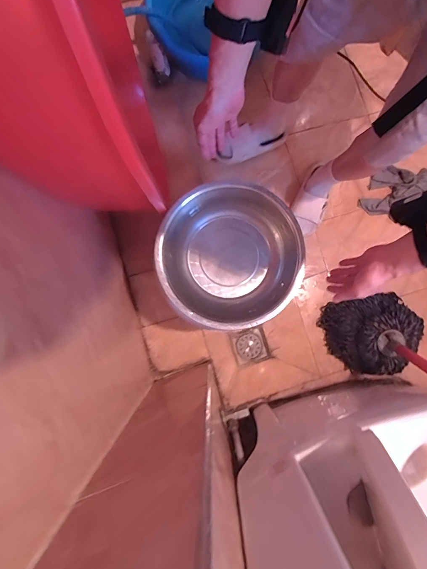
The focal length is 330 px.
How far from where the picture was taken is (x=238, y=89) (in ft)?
1.503

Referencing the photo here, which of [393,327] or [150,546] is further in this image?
[393,327]

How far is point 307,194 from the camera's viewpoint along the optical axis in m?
1.007

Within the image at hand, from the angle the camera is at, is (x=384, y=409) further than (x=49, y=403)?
Yes

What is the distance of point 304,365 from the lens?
1.036 m

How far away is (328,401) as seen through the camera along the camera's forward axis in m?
0.970

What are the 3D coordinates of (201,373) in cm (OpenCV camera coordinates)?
(-3.2, 26.5, 103.4)

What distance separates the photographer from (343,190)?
1062mm

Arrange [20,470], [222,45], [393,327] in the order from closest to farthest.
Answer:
[20,470] → [222,45] → [393,327]

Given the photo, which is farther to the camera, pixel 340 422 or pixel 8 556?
pixel 340 422

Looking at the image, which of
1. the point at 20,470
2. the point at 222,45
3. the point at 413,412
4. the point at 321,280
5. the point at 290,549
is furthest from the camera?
the point at 321,280

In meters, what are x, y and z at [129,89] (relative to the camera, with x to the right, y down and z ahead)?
(-0.248, -0.582, 0.941)

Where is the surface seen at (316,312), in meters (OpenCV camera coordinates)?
(0.330, 0.082, 1.033)

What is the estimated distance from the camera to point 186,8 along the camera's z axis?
1.054 m

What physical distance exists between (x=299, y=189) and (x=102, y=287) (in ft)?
2.273

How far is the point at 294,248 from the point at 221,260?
0.163m

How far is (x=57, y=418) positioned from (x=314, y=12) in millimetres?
738

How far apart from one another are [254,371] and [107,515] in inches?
27.91

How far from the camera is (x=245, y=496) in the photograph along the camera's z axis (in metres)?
0.554

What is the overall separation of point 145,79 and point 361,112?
76.3 centimetres

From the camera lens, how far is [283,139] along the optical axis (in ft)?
3.473

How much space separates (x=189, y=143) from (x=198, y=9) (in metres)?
0.460

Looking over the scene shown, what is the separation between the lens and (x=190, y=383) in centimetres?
102.4
